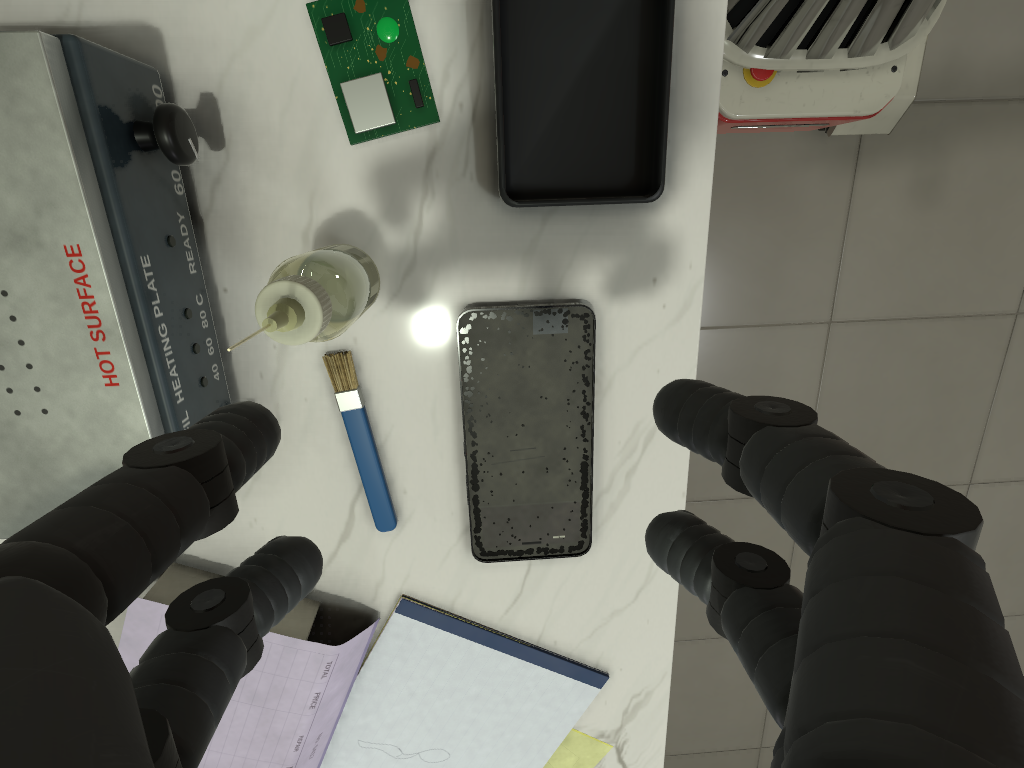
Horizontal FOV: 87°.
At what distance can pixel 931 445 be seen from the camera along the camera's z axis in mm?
1211

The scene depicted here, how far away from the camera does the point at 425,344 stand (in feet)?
0.968

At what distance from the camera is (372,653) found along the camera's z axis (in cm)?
35.7

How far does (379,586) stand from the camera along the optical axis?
345 mm

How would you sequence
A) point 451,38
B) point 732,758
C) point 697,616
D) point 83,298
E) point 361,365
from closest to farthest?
point 83,298, point 451,38, point 361,365, point 697,616, point 732,758

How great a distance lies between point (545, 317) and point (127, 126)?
19.9 cm

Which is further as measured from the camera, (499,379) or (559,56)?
(499,379)

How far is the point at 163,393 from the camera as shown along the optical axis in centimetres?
23.4

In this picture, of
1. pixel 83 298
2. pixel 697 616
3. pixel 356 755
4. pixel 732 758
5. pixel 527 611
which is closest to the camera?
pixel 83 298

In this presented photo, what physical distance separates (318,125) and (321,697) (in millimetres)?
326

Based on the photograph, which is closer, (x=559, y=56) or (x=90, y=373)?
(x=90, y=373)

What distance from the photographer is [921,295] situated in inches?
43.04

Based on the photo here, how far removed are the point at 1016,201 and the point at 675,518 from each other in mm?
1363

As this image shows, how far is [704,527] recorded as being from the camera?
0.436 ft

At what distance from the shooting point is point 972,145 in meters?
1.004

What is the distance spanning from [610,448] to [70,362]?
265mm

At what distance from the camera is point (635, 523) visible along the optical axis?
0.341 meters

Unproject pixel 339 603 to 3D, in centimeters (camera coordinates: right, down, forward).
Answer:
(-11.2, 14.2, 34.7)

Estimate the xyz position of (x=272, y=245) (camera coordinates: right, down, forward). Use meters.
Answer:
(-0.122, -0.071, 0.273)

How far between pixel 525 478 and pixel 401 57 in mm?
227

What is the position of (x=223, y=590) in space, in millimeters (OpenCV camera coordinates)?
(-62, 45, 116)

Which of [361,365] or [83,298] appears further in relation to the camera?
[361,365]

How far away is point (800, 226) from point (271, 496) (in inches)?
41.95
